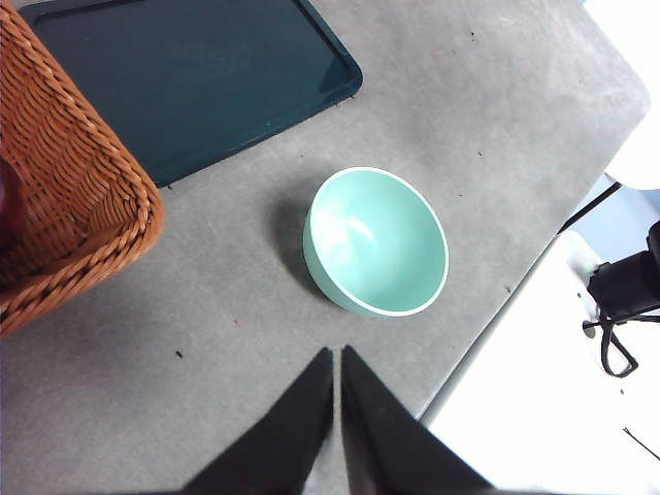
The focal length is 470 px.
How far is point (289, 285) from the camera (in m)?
0.363
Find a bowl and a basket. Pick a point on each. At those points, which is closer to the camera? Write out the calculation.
Bowl: at (376, 242), depth ≈ 40.7 cm
Basket: at (72, 206), depth ≈ 29.7 cm
Depths: 29.7 < 40.7
Closer: basket
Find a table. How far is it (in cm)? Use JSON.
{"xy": [207, 341], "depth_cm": 31.8}
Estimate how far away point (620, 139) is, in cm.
71.2
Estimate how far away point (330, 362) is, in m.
0.109
